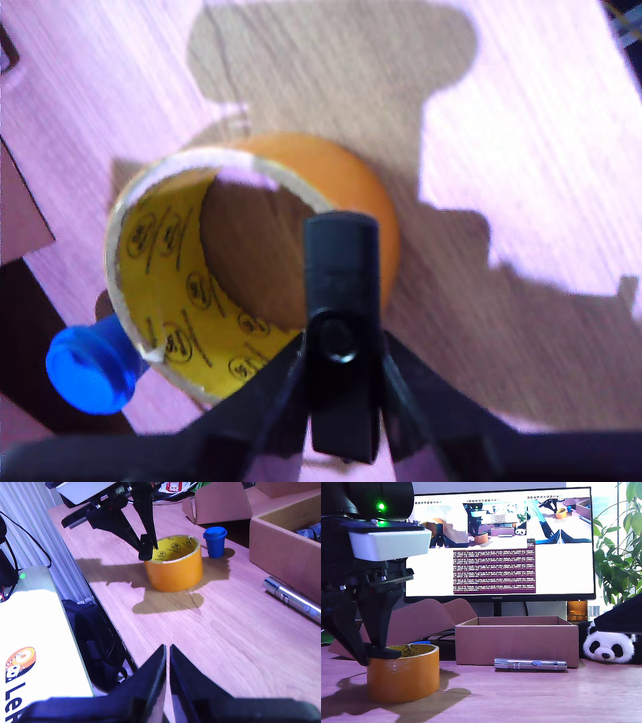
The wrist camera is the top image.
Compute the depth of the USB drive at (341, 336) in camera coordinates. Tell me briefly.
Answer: Along the camera's viewing axis, the USB drive at (341, 336) is 111 millimetres out.
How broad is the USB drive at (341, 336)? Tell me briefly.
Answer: From the image, the width of the USB drive at (341, 336) is estimated at 19 millimetres.
